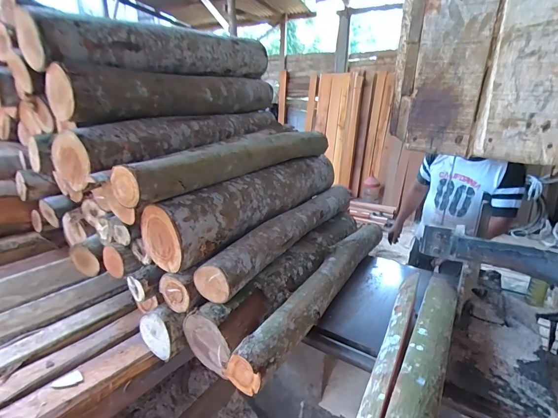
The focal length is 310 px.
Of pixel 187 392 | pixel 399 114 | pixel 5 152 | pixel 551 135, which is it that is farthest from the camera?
pixel 5 152

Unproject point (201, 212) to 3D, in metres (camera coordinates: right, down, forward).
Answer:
(-0.251, 0.010, 1.009)

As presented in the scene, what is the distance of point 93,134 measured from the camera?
92.6 centimetres

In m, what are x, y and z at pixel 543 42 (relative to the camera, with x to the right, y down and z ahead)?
(0.412, -0.260, 0.486)

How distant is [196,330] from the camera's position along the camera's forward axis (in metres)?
1.001

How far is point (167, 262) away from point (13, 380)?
58.5 cm

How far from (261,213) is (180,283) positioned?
420 mm

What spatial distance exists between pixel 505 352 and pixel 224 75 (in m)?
1.568

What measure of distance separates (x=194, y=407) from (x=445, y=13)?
1.532 meters

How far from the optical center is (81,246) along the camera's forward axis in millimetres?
1221

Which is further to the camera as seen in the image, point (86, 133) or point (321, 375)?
point (321, 375)

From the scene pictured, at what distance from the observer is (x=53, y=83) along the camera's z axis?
0.926m

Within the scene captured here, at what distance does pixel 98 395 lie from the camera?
966 millimetres

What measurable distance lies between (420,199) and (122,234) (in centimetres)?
158.1

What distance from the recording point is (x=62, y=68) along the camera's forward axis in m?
0.870

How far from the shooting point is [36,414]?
86.8 centimetres

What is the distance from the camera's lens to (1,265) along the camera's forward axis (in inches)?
57.98

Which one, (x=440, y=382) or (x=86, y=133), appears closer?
(x=440, y=382)

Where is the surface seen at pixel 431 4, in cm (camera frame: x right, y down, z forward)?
(26.6, -35.6, 54.4)

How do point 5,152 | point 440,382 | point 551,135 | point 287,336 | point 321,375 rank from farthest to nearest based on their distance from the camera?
point 5,152, point 321,375, point 287,336, point 440,382, point 551,135

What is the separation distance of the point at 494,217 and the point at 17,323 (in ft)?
6.722

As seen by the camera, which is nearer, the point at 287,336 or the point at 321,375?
the point at 287,336

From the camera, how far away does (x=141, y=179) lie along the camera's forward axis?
33.75 inches
